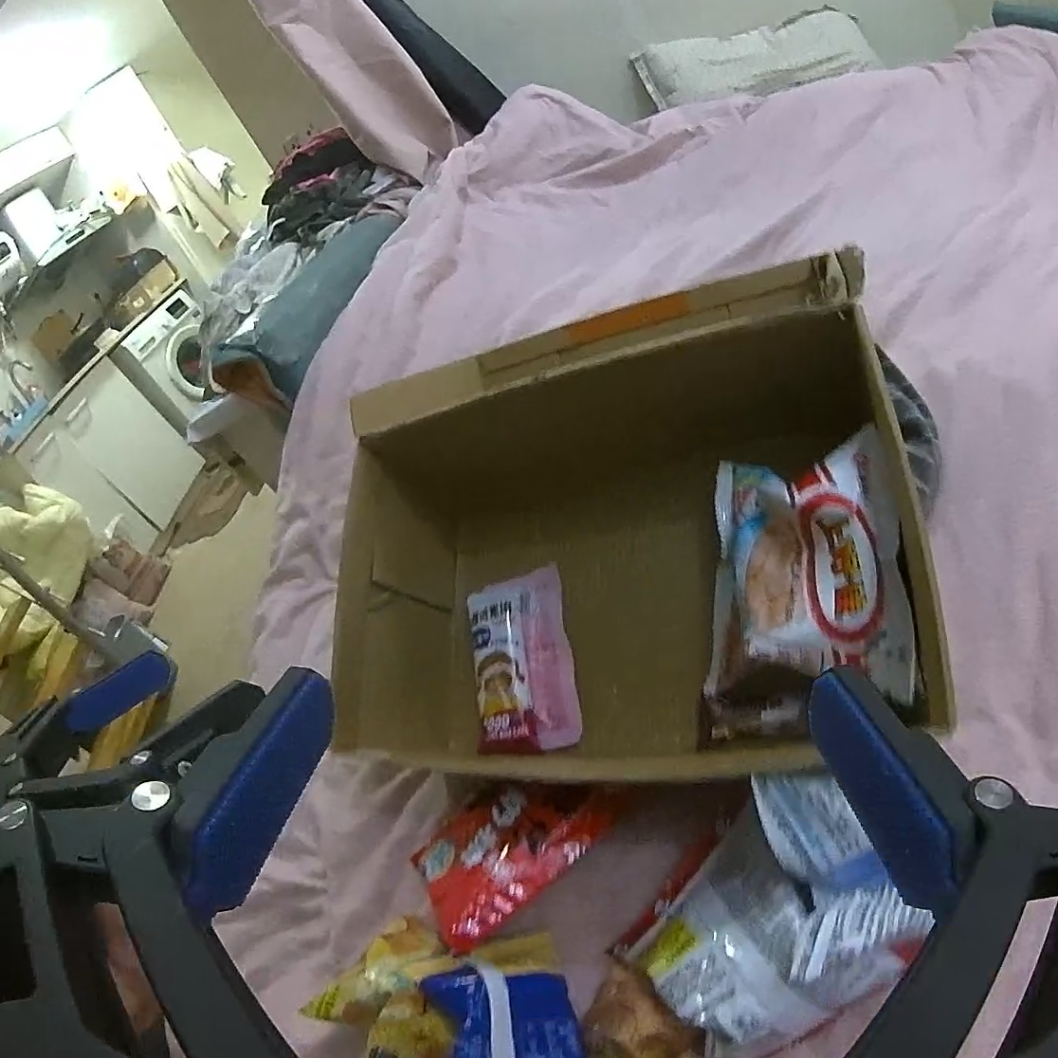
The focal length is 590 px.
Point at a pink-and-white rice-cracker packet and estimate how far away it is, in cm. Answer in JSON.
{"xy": [524, 658], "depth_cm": 33.1}
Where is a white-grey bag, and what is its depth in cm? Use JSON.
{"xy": [785, 909], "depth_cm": 17.0}
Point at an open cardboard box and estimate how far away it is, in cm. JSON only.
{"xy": [396, 558], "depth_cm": 34.1}
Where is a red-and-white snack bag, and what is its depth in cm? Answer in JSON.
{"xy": [813, 577], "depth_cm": 23.3}
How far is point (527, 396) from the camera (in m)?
0.293
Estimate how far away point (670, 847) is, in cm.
24.2
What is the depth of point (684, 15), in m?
1.118
